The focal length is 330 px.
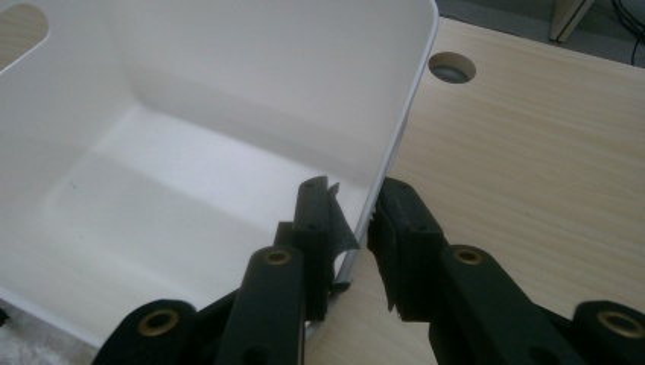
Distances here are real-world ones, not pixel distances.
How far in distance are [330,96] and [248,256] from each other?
128 mm

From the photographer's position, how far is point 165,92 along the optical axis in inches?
11.50

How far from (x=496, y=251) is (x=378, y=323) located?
0.10 metres

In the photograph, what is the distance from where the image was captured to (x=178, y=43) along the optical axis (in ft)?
0.84

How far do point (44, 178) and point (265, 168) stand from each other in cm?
16.9

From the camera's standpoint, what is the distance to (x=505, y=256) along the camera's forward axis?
0.786ft

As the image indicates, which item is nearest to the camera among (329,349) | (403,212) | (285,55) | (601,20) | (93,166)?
(403,212)

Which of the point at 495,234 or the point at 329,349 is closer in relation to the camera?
the point at 329,349

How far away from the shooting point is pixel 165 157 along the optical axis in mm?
277

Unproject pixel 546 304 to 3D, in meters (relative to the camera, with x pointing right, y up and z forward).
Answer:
(0.152, -0.083, 0.222)

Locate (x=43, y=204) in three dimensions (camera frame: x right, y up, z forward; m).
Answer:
(-0.215, -0.017, 0.253)

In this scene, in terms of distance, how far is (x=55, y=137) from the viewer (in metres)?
0.25

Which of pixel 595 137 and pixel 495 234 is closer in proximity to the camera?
pixel 495 234

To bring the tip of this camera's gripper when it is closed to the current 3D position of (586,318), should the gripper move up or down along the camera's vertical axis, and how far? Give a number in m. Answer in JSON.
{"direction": "down", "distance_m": 0.017}

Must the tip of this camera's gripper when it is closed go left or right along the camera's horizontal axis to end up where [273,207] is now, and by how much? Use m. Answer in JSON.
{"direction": "left", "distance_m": 0.046}

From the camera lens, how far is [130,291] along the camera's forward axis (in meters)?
0.22

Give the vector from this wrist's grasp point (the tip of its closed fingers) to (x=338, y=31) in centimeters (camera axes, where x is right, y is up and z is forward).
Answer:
(0.1, 10.0, 9.2)

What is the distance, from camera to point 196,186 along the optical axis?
10.42 inches

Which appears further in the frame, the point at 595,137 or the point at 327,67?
the point at 595,137

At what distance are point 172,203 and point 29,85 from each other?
0.12 metres

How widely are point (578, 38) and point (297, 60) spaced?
1625 millimetres

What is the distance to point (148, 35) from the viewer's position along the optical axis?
26.1 cm

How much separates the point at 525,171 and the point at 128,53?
1.146ft

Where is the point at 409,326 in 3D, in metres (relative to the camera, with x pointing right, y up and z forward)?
(0.057, -0.093, 0.213)

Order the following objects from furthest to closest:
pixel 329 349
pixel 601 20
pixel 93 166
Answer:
pixel 601 20 → pixel 93 166 → pixel 329 349

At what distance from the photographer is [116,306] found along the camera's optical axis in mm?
213

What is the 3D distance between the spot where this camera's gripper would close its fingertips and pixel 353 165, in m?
0.15
